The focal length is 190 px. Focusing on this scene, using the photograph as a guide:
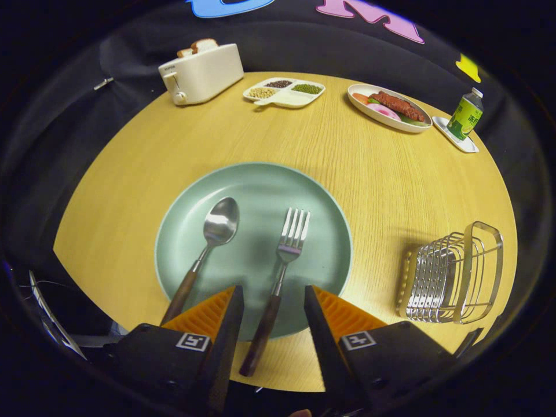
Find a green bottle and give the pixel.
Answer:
[465, 114]

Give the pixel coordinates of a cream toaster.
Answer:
[201,72]

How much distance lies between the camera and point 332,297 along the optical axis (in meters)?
0.117

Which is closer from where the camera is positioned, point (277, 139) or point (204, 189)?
point (204, 189)

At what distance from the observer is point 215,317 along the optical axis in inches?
3.63

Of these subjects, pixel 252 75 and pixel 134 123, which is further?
pixel 252 75

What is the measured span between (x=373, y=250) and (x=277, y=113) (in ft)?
1.008

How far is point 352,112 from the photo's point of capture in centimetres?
30.9

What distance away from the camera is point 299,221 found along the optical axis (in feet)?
0.655

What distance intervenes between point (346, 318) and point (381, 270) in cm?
10.9

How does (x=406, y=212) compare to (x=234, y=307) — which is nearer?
(x=234, y=307)

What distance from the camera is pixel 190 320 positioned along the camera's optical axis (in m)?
0.084

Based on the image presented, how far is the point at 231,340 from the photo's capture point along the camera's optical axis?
0.270ft

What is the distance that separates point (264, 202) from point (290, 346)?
7.19 inches

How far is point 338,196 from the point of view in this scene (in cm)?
21.7

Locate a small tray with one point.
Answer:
[468,145]

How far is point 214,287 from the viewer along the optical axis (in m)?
0.170

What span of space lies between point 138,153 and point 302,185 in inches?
13.72

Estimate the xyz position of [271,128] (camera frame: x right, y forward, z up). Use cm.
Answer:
(-1.1, 29.0, 15.2)

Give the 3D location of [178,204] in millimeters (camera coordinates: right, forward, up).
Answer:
(-115, 199, 7)
